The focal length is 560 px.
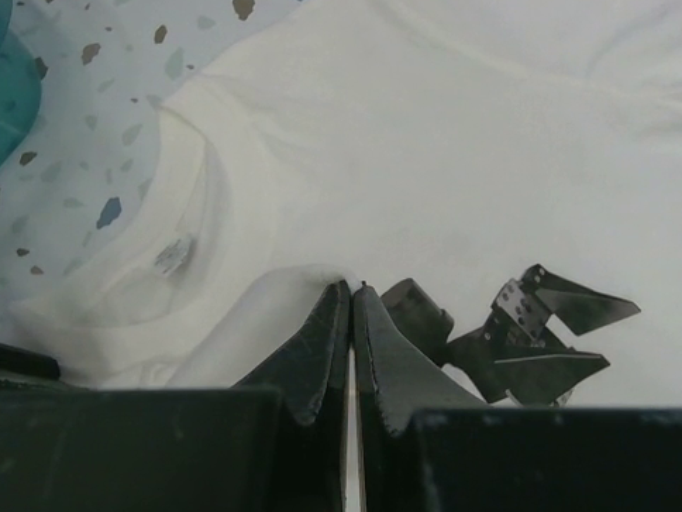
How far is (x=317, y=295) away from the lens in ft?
1.010

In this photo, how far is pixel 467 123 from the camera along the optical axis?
312 mm

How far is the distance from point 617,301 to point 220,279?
8.41 inches

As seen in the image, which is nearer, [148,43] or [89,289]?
[89,289]

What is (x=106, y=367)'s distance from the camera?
32.0 centimetres

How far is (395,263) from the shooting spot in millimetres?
303

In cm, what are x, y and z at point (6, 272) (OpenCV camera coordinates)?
(-20.6, 1.0, 34.4)

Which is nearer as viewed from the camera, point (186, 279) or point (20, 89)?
point (186, 279)

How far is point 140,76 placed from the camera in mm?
359

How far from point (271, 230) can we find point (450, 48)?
0.151 m

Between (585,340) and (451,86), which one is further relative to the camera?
(451,86)

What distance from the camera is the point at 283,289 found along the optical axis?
1.020 feet

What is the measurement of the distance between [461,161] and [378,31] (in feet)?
0.325

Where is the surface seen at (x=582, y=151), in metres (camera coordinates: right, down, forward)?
(0.133, -0.057, 0.298)

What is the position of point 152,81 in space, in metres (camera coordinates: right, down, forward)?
(-0.122, -0.113, 0.357)

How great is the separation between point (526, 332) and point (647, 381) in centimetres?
6.2

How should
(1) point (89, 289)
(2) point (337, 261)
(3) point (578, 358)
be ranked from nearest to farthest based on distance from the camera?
(3) point (578, 358) → (2) point (337, 261) → (1) point (89, 289)

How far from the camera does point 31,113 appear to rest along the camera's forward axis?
360mm

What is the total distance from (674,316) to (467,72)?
0.567 ft

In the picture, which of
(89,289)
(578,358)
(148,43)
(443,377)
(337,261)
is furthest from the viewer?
(148,43)

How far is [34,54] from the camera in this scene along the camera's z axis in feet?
1.241

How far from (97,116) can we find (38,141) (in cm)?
4.3

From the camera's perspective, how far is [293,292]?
0.310m
